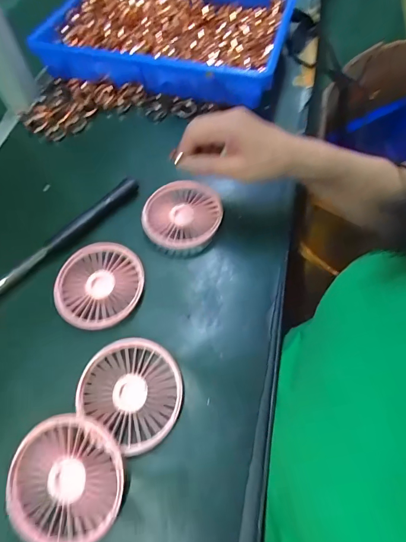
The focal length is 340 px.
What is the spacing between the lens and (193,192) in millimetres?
396

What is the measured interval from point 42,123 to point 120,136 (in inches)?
4.33

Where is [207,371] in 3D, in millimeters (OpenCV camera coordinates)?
(4, 93, 328)

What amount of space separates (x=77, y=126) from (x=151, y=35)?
0.633 ft

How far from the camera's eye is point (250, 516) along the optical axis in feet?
0.91

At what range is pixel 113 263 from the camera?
362 mm

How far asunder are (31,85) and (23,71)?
23 millimetres

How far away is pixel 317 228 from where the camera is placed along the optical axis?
0.63 metres

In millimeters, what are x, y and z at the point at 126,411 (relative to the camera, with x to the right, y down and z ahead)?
(-66, 119, 299)

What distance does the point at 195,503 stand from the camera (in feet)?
0.91

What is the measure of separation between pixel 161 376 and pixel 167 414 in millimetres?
31

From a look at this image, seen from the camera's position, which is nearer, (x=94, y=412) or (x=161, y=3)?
(x=94, y=412)

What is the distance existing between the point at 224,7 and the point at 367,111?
38.2cm

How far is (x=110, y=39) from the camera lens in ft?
1.74

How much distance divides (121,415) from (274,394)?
13.6cm

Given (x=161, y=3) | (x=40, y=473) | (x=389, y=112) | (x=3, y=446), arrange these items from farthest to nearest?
(x=389, y=112)
(x=161, y=3)
(x=3, y=446)
(x=40, y=473)

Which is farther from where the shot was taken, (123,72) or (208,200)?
(123,72)

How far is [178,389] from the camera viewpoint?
31.2cm

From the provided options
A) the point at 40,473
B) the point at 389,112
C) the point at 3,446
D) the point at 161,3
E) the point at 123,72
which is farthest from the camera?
the point at 389,112

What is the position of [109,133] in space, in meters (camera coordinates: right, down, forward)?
(-0.137, -0.200, 0.481)

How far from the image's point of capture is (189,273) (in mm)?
371

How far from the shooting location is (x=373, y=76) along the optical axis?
0.68 metres
